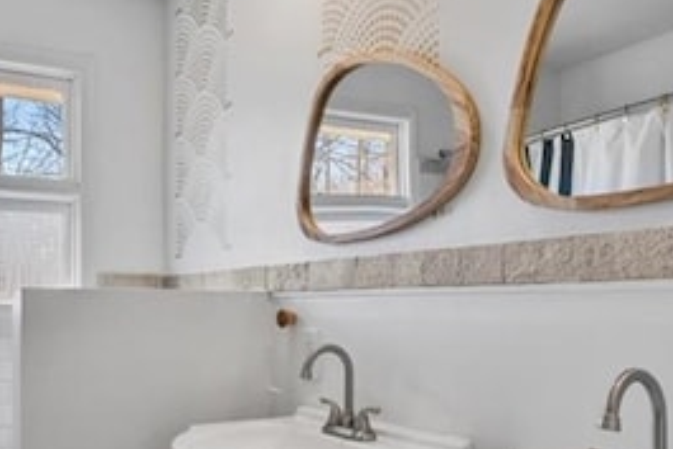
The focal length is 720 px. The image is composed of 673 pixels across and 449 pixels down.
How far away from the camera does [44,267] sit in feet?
9.29

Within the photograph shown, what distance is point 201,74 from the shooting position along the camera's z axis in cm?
282

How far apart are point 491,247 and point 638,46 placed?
0.45 m

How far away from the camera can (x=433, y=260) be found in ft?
5.46

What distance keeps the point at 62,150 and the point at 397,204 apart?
1.72 meters

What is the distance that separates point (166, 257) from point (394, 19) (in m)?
1.62

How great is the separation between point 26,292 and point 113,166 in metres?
1.28

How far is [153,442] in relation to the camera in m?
1.94

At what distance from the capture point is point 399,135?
6.03 feet

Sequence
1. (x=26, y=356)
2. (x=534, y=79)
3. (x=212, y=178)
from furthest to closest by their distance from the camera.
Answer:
(x=212, y=178) → (x=26, y=356) → (x=534, y=79)

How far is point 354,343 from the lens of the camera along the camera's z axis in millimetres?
1913

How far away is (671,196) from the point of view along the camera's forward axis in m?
1.22

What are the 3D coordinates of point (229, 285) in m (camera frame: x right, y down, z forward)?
(-0.39, 0.22, 2.52)

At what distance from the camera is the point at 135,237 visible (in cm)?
301

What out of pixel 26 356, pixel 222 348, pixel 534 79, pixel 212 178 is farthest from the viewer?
pixel 212 178

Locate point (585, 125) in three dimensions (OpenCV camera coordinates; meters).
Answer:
(0.45, -0.17, 1.39)

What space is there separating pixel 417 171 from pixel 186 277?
1.41 m

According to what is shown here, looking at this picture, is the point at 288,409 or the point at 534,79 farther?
the point at 288,409

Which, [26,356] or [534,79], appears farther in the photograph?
[26,356]

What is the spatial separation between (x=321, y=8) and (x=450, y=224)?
0.86 m

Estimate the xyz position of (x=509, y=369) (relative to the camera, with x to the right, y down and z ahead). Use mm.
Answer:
(344, 299, 1478)

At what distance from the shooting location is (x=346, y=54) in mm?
2049

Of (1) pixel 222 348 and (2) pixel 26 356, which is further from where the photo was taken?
(1) pixel 222 348
